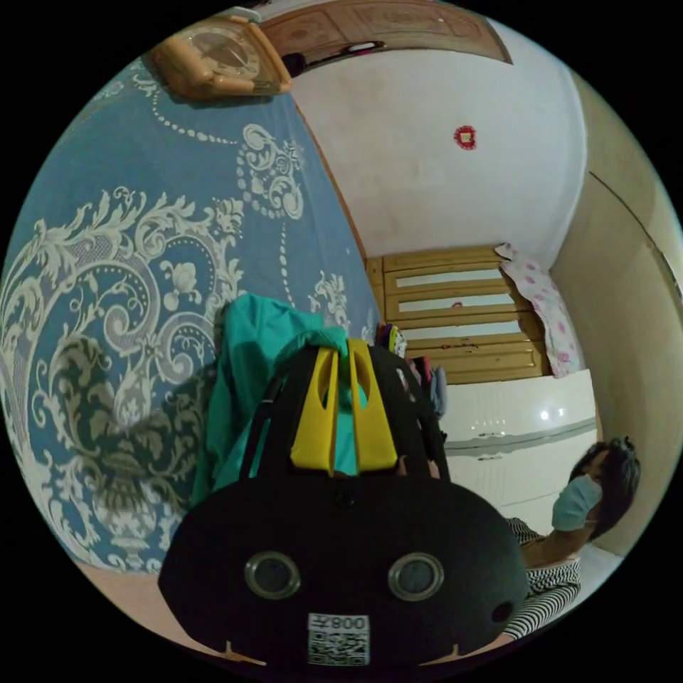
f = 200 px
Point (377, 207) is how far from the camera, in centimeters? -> around 233.2 cm
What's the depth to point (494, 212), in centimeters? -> around 190.4 cm
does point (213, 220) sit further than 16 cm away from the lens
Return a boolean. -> true
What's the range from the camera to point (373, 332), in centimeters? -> around 120.6 cm
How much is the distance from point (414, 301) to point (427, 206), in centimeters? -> around 134.7 cm
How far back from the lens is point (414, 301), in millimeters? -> around 2619 mm
